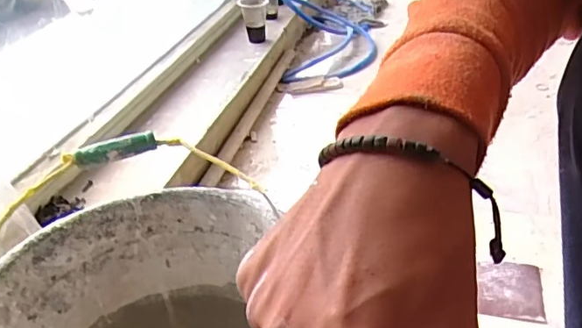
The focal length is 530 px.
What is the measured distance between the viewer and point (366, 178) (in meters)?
0.20

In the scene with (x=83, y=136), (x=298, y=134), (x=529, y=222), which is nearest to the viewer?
(x=529, y=222)

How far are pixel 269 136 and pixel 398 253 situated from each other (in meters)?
0.96

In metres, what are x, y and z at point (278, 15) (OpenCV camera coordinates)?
(-0.030, -0.407, 1.519)

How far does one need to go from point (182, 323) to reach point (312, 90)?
30.16 inches

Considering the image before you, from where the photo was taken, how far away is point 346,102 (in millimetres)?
1226

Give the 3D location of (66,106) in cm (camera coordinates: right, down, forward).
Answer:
(-71.2, -17.9, 181.2)

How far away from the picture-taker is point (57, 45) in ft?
5.40

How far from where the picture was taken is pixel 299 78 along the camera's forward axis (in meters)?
1.34

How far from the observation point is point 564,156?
32.1cm

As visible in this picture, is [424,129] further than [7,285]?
No

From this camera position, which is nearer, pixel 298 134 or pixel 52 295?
pixel 52 295

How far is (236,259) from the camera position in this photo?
584 millimetres

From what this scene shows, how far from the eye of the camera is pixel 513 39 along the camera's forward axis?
10.07 inches

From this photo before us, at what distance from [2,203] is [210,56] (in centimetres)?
65.6

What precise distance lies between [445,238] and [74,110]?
179.1 cm

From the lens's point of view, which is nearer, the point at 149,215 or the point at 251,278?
the point at 251,278

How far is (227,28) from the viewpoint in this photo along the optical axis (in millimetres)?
1372

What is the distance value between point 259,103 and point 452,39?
0.98m

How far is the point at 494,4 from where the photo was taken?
0.862 feet

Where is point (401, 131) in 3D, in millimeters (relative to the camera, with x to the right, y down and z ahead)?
(42, -12, 200)

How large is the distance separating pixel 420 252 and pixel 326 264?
0.03 meters

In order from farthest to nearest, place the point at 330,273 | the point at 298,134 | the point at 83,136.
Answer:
1. the point at 298,134
2. the point at 83,136
3. the point at 330,273
